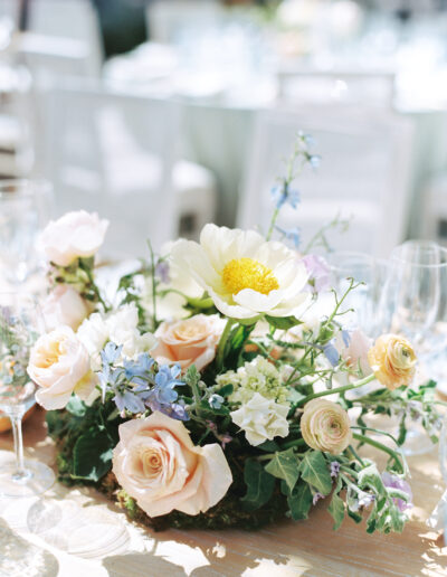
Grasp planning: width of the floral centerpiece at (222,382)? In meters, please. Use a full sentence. In reality, the floral centerpiece at (222,382) is 0.361 meters wide.
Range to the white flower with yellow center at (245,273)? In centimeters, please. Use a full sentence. The range from the camera to the white flower with yellow center at (245,273) is 91.9 centimeters.
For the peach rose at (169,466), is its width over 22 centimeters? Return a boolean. false
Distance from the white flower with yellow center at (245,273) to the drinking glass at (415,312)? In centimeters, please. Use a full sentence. The Euclidean distance from the drinking glass at (415,312) to the white flower with yellow center at (245,273) measures 30.9 centimeters.
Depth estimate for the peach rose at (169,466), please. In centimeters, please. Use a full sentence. Along the camera's viewing axis, the peach rose at (169,466) is 87.0 centimeters out.
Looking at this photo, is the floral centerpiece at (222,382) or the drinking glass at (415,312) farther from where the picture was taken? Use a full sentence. Between the drinking glass at (415,312) and the floral centerpiece at (222,382), the one that lies farther from the camera is the drinking glass.
